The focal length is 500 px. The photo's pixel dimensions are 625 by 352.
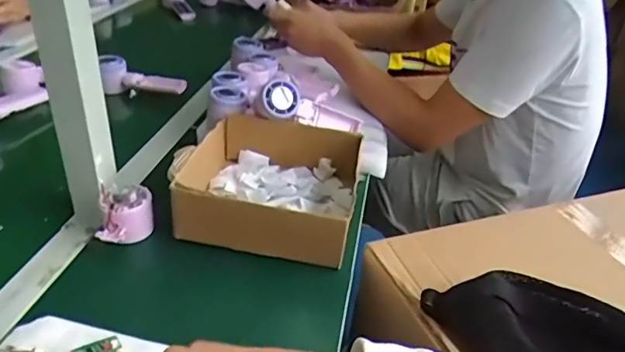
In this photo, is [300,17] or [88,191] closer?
[88,191]

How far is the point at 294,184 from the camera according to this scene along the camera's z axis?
0.666 m

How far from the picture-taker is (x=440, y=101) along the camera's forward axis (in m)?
0.782

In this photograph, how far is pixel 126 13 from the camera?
1326mm

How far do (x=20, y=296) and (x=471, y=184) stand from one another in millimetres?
747

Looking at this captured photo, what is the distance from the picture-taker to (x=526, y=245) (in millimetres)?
626

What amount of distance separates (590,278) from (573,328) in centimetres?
16.2

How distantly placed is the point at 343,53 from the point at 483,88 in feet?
0.898

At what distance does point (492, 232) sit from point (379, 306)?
180 mm

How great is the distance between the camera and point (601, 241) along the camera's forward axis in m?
0.632

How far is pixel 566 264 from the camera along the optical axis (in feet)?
2.016

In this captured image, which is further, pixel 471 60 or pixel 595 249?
pixel 471 60

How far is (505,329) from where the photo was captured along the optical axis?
0.488 meters

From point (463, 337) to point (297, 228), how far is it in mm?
200

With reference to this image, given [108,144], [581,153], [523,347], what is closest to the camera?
[523,347]

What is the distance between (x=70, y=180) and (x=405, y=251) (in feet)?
1.299

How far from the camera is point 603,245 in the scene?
2.052 ft

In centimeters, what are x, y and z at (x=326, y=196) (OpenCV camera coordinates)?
(1.8, 2.7, 66.4)

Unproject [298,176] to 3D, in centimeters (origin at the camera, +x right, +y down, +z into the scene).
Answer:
(-1.8, 0.1, 68.2)

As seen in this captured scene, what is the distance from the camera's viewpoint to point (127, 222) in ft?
1.797

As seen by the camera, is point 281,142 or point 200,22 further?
point 200,22

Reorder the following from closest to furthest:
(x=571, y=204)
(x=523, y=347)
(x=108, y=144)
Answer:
(x=523, y=347) → (x=108, y=144) → (x=571, y=204)

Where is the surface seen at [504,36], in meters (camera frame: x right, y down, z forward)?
(0.260, -0.190, 0.683)
